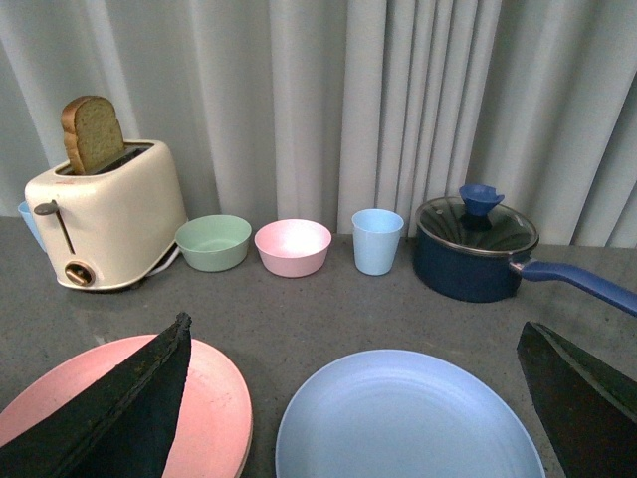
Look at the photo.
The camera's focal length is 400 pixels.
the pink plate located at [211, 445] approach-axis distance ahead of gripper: 13.9 centimeters
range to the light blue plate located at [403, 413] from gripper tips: 33.1 centimeters
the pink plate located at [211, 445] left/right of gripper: left
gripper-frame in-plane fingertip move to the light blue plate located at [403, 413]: 7.5 centimeters right; 26.9 centimeters down
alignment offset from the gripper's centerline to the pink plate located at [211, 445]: 10.5 centimeters left; 26.3 centimeters down
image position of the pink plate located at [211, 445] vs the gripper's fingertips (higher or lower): lower
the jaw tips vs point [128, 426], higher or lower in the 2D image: higher
